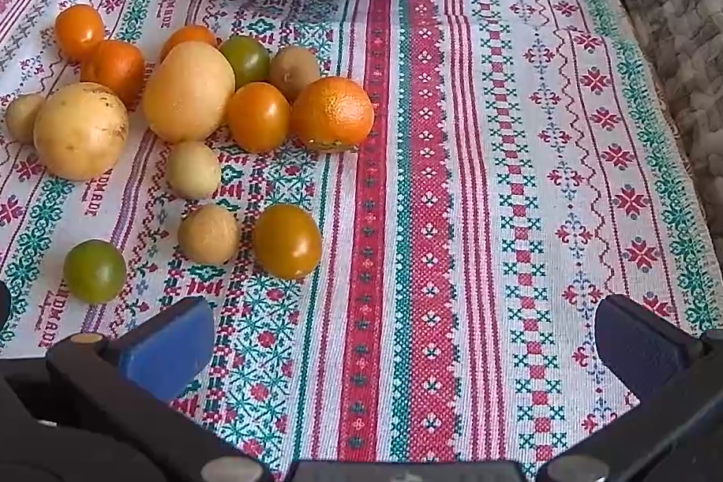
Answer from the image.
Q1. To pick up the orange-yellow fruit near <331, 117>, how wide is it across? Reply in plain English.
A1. The orange-yellow fruit near <331, 117>: about 39 millimeters.

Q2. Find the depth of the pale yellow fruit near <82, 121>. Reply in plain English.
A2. Roughly 250 millimeters.

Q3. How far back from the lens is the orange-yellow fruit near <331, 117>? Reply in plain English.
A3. About 267 millimeters from the camera.

